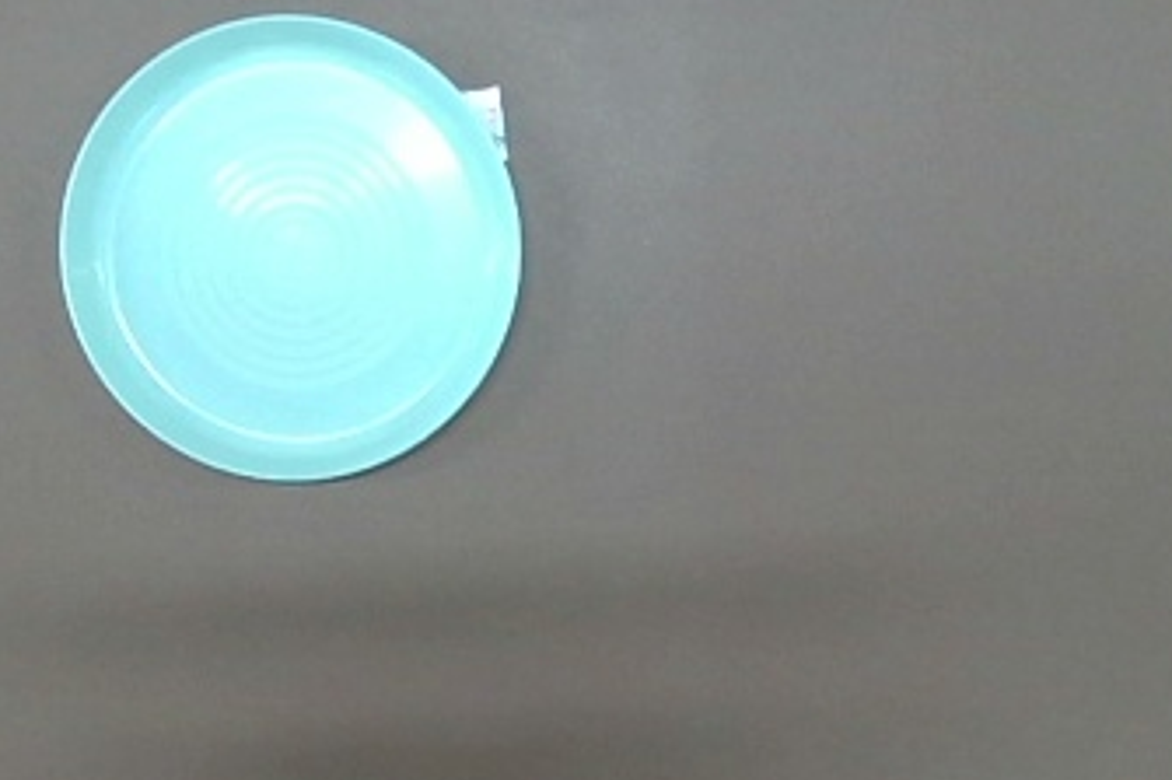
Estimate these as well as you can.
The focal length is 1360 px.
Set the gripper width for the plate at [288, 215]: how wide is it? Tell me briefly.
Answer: About 18.5 cm.
